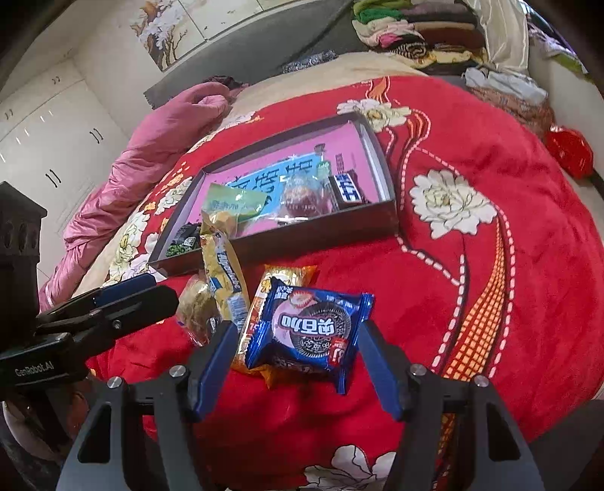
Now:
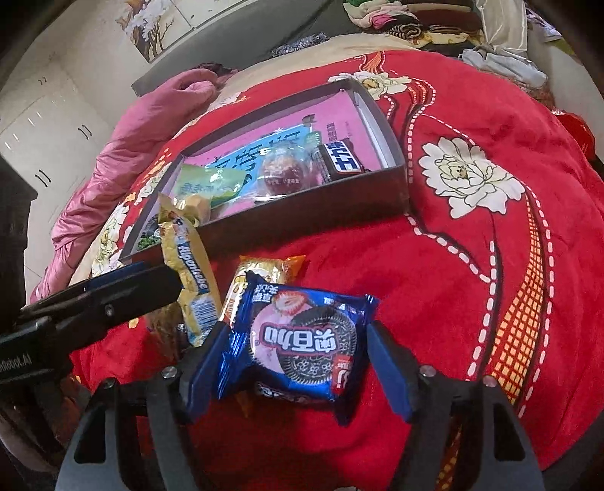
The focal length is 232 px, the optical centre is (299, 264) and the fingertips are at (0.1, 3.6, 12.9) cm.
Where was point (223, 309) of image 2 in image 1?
[252, 305]
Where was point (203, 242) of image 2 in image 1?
[235, 252]
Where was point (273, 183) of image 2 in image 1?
[293, 208]
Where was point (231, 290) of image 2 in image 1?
[259, 290]
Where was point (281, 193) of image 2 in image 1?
[298, 215]
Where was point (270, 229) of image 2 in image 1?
[290, 245]
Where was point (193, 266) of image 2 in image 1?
[230, 270]
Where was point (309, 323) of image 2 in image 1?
[315, 314]
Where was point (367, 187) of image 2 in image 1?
[366, 216]
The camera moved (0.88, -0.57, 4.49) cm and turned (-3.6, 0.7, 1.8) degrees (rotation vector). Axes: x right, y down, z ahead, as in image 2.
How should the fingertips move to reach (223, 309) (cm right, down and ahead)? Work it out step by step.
Match in image 1: (252, 305)
Lens distortion: too large to triangulate
Estimated depth ~ 13.7 cm
Right of the camera ~ -4.7 cm
Down from the camera ~ 2.8 cm
Offset = (right, down, depth) - fingertips = (-4.7, 2.8, 13.7) - (0.1, 3.6, 12.9) = (-4.8, -0.8, 0.8) cm
Would the fingertips close on that exact spot? maybe
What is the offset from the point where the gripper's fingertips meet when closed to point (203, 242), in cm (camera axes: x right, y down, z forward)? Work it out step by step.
Match in image 1: (235, 252)
Lens distortion: too large to triangulate
Estimated depth ~ 17.5 cm
Right of the camera ~ -7.7 cm
Down from the camera ~ -1.7 cm
Offset = (right, down, depth) - fingertips = (-7.7, -1.7, 17.5) - (0.1, 3.6, 12.9) = (-7.8, -5.3, 4.6) cm
Would the fingertips close on that exact spot? no
